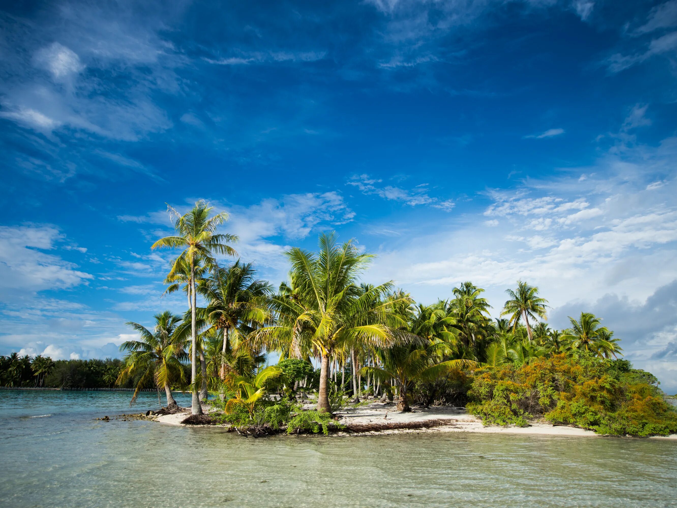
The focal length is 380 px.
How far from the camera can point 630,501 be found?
6004 millimetres

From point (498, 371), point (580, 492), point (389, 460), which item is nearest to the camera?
point (580, 492)

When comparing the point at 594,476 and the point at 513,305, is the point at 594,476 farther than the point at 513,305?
No

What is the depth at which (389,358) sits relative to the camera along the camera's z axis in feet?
70.5

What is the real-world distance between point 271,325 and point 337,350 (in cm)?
381

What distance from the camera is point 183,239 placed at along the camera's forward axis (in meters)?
20.6

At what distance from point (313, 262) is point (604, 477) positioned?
1323 centimetres

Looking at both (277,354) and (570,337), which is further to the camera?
(570,337)

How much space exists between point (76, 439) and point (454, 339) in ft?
68.2

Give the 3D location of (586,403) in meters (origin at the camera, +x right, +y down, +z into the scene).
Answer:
(10.85, 6.59, 16.09)

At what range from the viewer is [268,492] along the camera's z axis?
21.8 feet

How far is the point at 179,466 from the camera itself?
8.82 m

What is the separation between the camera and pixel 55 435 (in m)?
15.2

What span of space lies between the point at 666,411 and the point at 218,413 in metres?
19.0

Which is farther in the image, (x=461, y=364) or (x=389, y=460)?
(x=461, y=364)

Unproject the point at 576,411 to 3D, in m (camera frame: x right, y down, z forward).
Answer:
(10.45, 6.95, 16.16)

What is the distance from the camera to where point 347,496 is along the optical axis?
6.34 meters

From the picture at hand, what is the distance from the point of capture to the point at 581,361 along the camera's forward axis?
17.8 metres

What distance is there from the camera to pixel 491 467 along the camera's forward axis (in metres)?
8.74

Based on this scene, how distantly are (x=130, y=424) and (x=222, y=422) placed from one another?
253 inches

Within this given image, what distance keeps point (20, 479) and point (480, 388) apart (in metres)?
18.2

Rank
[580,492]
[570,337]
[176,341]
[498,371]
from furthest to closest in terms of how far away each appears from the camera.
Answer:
[570,337]
[176,341]
[498,371]
[580,492]

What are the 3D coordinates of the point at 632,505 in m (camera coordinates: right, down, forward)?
(4.69, 4.02, 5.83)
